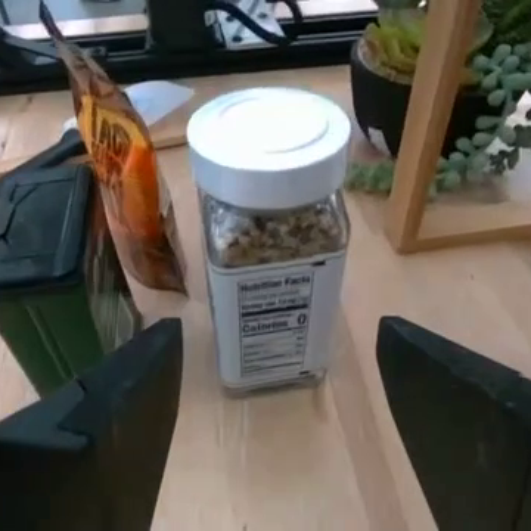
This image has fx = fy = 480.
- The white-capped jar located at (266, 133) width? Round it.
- roughly 4 centimetres
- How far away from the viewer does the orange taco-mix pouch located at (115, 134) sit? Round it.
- roughly 19 centimetres
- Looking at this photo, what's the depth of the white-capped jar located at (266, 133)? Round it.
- roughly 13 centimetres
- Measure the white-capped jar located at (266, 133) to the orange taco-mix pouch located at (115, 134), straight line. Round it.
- roughly 8 centimetres
